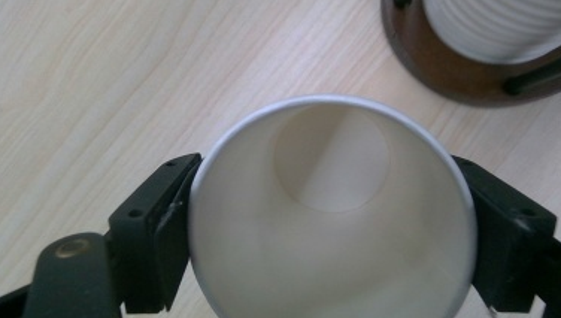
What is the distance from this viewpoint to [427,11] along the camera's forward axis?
0.146 m

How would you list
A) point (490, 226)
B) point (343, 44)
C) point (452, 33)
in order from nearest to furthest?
point (490, 226)
point (452, 33)
point (343, 44)

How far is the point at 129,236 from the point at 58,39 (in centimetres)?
17.3

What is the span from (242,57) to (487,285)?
145 mm

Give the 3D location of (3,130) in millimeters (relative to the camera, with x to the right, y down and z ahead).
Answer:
(-157, -16, 183)

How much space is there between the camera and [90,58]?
178mm

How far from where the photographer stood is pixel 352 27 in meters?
0.165

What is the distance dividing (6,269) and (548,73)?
27.8 centimetres

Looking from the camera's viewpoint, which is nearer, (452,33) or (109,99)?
(452,33)

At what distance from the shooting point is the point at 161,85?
0.174 metres

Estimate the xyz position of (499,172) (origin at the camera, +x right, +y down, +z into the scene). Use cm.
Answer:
(10.7, 0.7, 15.6)

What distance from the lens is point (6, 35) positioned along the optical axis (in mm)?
184

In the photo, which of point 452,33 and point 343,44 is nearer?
point 452,33

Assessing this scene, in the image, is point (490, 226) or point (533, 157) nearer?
point (490, 226)

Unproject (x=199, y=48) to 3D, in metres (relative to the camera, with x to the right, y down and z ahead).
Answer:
(-0.043, -0.059, 0.172)

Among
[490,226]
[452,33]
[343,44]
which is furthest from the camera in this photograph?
[343,44]

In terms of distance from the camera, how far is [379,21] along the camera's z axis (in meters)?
0.163

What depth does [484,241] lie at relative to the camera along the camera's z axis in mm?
66

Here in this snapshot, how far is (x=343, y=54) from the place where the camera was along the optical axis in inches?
6.48

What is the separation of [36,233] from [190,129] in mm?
104

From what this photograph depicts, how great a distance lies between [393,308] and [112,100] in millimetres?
169

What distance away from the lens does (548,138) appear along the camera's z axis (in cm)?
15.4

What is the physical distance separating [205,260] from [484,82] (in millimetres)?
144
